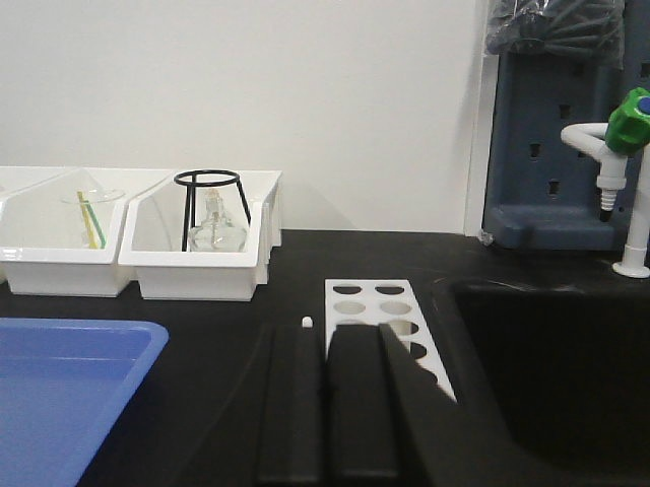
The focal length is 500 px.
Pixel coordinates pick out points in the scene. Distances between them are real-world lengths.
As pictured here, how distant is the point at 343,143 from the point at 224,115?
0.635 feet

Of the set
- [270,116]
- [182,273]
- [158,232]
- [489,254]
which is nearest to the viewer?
[182,273]

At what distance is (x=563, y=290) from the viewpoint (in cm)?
62.4

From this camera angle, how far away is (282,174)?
32.26 inches

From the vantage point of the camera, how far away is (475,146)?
2.551 feet

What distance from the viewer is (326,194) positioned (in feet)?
2.71

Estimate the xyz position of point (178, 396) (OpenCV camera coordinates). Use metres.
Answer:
(-0.125, 0.141, 0.424)

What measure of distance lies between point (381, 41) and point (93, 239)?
494 millimetres

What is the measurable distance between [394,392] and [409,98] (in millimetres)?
730

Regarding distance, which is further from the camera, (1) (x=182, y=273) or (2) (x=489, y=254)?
(2) (x=489, y=254)

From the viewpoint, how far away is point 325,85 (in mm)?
773

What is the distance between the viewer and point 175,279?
0.58m

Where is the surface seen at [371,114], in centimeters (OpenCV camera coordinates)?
(6.8, -17.9, 78.2)

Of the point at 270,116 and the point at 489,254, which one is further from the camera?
the point at 270,116

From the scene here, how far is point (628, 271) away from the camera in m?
0.66

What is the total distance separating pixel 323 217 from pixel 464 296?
0.30m

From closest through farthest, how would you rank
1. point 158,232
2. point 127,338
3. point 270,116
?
point 127,338 < point 158,232 < point 270,116

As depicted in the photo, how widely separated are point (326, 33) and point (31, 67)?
0.47 m

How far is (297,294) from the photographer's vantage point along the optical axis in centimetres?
60.9

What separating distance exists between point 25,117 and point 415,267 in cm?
66.6

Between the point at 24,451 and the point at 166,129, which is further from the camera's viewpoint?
the point at 166,129

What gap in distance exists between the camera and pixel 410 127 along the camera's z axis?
0.78 metres

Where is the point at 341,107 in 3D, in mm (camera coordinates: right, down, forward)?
(22, -190, 781)
